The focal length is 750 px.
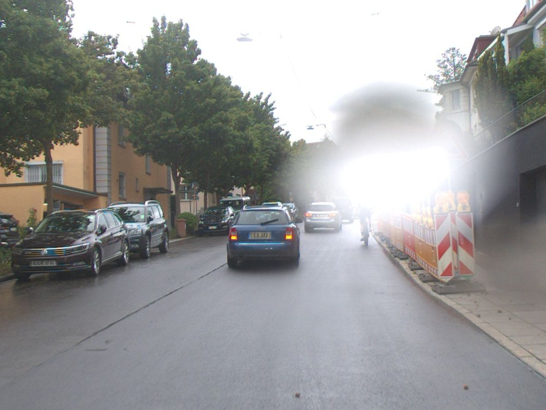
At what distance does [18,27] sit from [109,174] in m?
22.3

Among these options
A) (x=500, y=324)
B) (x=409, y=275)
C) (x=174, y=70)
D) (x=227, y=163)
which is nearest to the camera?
(x=500, y=324)

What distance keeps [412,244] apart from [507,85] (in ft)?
55.4

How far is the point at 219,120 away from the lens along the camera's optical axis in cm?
3840

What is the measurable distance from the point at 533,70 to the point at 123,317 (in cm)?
2759

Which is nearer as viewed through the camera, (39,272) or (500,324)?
(500,324)

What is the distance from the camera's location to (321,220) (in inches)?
1480

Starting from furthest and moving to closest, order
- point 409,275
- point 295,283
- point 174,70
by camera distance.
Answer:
point 174,70
point 409,275
point 295,283

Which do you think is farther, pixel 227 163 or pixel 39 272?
pixel 227 163

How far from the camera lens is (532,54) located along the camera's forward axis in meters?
32.8

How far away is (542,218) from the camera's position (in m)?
16.0

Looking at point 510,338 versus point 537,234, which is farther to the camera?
point 537,234

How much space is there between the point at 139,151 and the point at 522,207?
25.2 meters

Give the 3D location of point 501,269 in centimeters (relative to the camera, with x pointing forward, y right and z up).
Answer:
(1574, 485, -131)

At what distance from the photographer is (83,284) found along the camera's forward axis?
15.1 meters

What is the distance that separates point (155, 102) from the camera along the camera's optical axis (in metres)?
38.3

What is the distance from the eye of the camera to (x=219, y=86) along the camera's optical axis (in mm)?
38660

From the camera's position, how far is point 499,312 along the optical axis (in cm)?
998

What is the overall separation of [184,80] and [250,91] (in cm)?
1676

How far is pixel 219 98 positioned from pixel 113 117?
16.2m

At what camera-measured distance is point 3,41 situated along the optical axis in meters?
17.2

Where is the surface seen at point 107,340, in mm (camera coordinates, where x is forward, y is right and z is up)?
(8302, -1802, -1410)

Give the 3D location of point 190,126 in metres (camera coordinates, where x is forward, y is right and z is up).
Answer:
(39.20, -4.29, 3.86)
